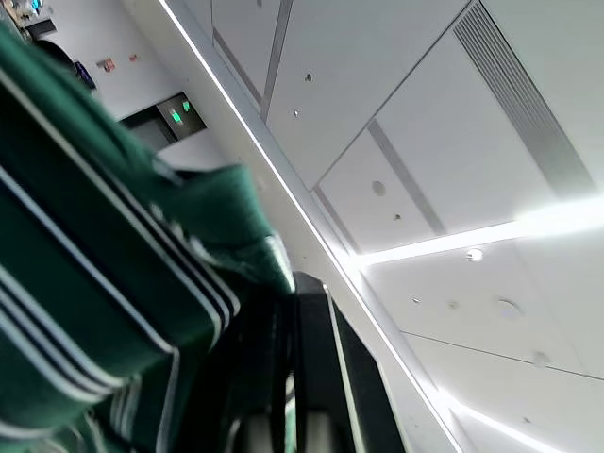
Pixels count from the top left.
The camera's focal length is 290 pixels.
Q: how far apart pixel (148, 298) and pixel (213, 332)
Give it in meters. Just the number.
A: 0.021
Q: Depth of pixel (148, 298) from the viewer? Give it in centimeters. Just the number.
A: 8.1
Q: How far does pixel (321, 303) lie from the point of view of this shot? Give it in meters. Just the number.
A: 0.075
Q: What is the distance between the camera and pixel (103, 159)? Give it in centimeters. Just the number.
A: 7.9
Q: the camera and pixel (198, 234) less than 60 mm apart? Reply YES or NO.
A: NO
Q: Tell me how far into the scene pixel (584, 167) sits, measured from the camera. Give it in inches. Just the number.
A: 44.1
